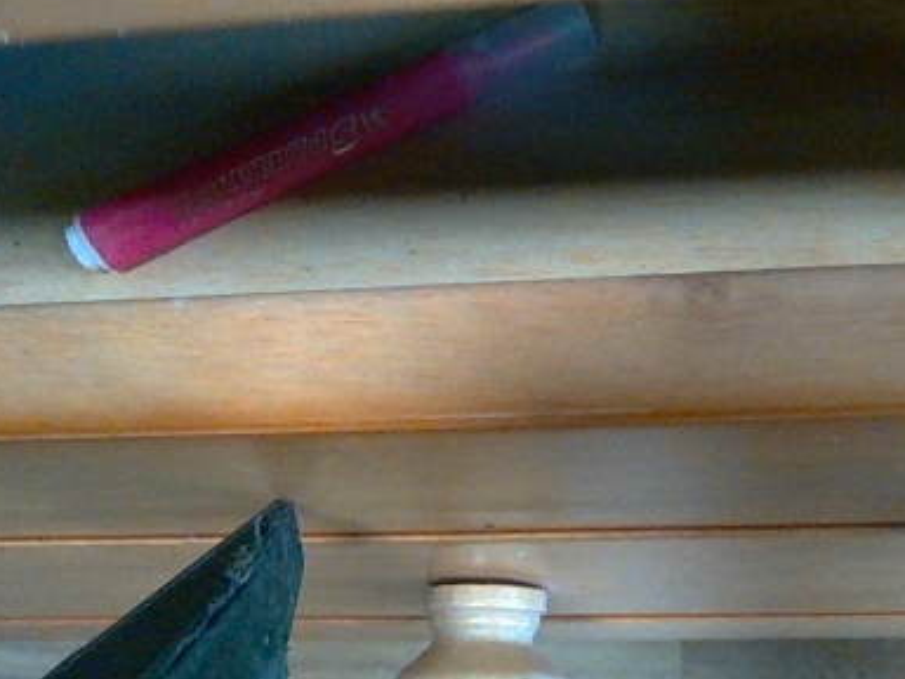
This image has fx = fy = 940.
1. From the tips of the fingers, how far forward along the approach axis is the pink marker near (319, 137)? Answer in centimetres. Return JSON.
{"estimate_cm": 12.6}
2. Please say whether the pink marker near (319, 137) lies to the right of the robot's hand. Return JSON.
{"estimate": false}
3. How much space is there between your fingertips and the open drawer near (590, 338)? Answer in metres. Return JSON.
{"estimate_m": 0.029}
